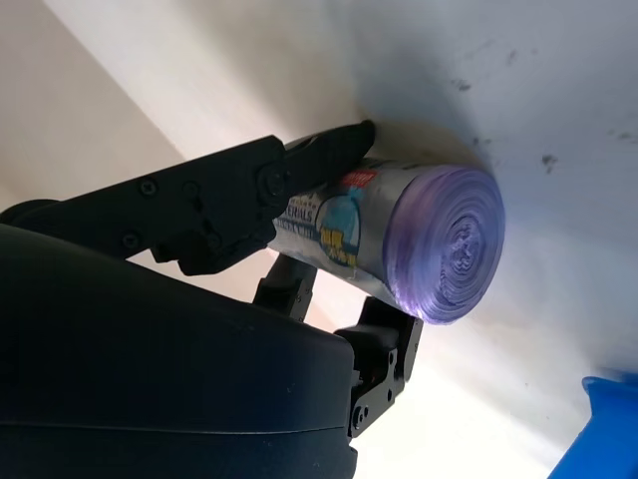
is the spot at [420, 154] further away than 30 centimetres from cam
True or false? false
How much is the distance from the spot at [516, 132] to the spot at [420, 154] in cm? 3.8
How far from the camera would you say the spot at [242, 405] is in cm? 6.6
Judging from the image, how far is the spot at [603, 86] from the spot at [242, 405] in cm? 9.8
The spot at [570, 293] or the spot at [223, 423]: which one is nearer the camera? spot at [223, 423]
